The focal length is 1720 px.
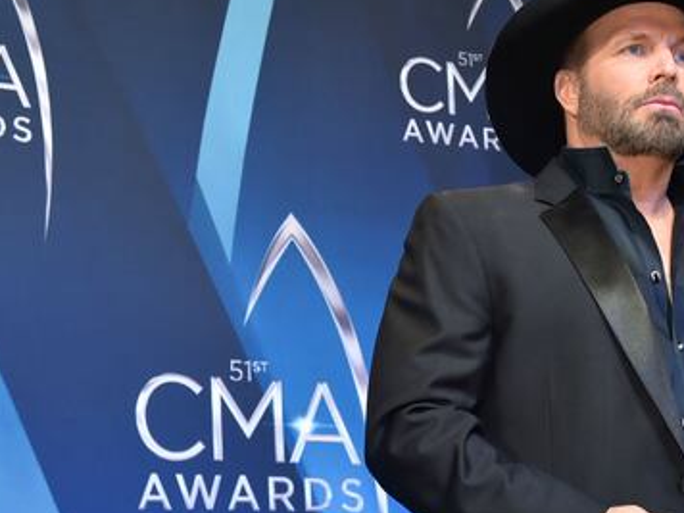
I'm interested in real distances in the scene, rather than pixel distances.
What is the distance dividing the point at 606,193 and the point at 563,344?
326mm

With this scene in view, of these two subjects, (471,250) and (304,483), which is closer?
(471,250)

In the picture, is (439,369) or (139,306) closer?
(439,369)

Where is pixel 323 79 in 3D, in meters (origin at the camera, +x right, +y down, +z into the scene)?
(-0.04, -0.43, 4.17)

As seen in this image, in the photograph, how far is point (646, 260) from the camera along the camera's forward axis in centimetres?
292

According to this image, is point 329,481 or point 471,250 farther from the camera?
point 329,481

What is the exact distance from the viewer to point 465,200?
2.97 metres

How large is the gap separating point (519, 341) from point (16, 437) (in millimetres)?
1297

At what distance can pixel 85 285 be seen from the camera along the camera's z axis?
3795 mm

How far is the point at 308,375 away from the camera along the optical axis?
3939 mm

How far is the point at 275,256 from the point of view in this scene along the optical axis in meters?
3.98

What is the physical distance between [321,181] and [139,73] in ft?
1.64

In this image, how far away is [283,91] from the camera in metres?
4.11

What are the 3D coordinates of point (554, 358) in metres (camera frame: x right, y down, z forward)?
(0.35, 0.17, 2.80)

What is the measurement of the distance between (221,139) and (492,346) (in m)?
1.35

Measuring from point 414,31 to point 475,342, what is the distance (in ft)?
5.57

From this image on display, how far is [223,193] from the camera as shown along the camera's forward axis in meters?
3.97

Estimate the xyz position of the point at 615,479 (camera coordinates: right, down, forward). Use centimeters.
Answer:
(44, 36, 273)

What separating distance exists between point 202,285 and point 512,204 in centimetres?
111

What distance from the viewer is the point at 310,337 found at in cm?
396

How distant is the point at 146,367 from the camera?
12.5ft
